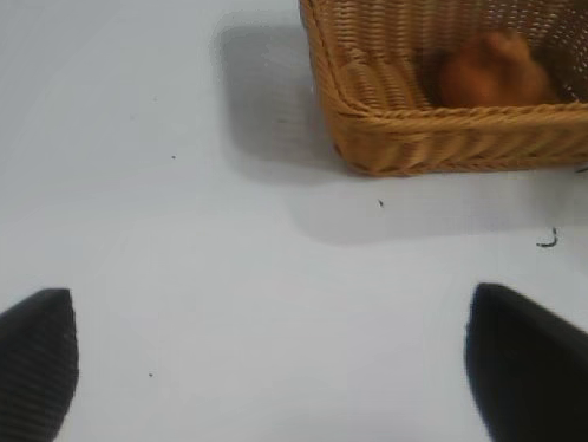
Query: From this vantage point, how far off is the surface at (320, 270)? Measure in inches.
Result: Close to 16.5 inches.
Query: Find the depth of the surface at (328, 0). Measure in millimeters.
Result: The surface at (328, 0) sits about 496 millimeters away.
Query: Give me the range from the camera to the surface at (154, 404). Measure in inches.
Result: Roughly 13.9 inches.
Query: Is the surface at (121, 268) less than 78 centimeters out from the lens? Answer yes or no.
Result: Yes.
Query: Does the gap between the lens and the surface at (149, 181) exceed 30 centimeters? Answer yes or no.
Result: Yes.
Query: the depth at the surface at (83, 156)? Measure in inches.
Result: I'd say 18.1 inches.
